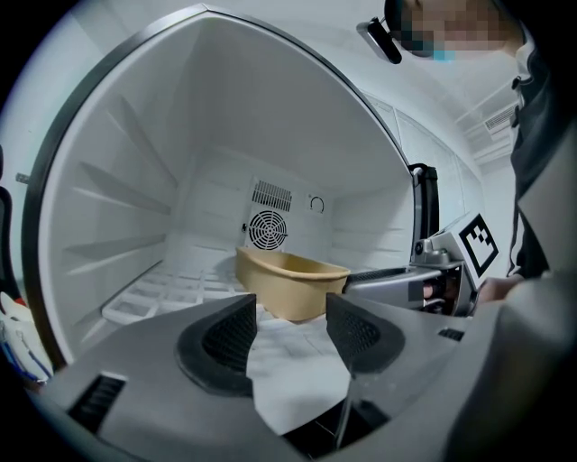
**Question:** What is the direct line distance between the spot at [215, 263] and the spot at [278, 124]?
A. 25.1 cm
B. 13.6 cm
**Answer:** A

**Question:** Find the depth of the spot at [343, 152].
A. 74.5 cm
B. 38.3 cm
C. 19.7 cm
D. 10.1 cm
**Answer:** C

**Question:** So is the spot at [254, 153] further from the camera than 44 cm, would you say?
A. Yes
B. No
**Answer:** B

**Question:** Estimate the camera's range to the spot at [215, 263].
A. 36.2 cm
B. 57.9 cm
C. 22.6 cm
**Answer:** C

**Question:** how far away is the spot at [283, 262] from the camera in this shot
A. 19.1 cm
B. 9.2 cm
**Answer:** A

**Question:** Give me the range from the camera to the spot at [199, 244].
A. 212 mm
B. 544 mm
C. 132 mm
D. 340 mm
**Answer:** A

